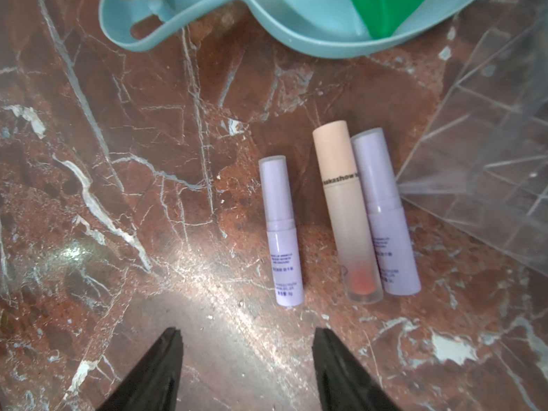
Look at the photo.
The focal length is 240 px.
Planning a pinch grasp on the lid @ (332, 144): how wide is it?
Approx. 1.8 centimetres.
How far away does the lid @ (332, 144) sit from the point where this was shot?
Approx. 12.5 centimetres.
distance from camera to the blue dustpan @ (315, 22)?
Approx. 13.8 centimetres.
